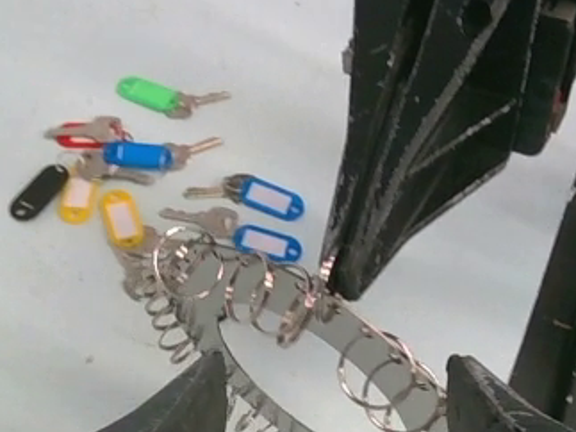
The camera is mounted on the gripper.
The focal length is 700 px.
<question>Is it false or true that the yellow-tagged key at pixel (118, 209) lies on the side of the blue key at pixel (254, 240) opposite the right?</question>
<answer>true</answer>
<question>In a mirror-image copy of this photo, is the blue key at pixel (254, 240) to the left or right of the black tag at pixel (52, 179)?</question>
<answer>left</answer>
<question>Taking rightward in the camera view as positive, is the sideways position of the blue-tagged key at pixel (266, 197) minus that of the gripper negative or positive?</question>
<answer>negative</answer>
<question>Would the blue-tagged key at pixel (266, 197) have to shift right in the image to move horizontally toward the black tag at pixel (52, 179)?</question>
<answer>no</answer>
<question>Reading the photo row by row from the bottom, which of the blue key at pixel (254, 240) or the green-tagged key at pixel (139, 90) would you reach first?</question>
<answer>the blue key</answer>
